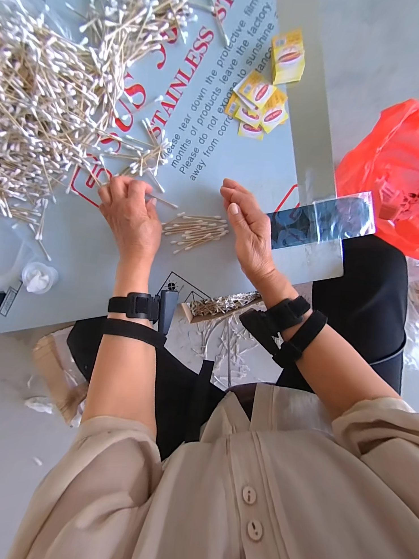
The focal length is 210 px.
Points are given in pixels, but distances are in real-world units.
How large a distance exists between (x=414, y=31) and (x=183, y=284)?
105.5 centimetres

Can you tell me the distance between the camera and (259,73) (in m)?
0.32

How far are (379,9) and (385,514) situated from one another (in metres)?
1.19

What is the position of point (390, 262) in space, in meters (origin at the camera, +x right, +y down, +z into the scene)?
(0.272, -0.025, 0.321)

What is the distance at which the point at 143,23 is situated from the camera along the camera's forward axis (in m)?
0.31

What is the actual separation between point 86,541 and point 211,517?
3.55 inches

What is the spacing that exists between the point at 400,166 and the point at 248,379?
0.88 meters

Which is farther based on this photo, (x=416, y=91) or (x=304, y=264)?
(x=416, y=91)

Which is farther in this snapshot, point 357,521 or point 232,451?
point 232,451

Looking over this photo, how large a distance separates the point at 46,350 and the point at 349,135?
4.406 feet

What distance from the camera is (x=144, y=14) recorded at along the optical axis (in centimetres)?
30.4

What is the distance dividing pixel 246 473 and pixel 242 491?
0.01 metres

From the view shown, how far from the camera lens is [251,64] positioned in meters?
0.32

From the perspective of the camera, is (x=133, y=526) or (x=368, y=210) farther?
(x=368, y=210)

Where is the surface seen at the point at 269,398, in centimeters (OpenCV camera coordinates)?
(9.3, 18.4, 33.0)

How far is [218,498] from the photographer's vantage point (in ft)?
0.60

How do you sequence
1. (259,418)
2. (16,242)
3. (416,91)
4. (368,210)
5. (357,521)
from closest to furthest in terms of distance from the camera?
(357,521), (259,418), (368,210), (16,242), (416,91)

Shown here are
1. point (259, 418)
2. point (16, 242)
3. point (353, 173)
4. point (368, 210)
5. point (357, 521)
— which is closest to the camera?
point (357, 521)

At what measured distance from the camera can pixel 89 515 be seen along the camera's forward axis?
0.521 ft

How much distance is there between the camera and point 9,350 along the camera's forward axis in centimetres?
104.6

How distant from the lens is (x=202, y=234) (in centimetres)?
36.3

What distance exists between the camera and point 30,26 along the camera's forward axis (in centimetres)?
27.6

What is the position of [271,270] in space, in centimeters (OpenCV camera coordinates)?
(8.8, -1.2, 30.1)
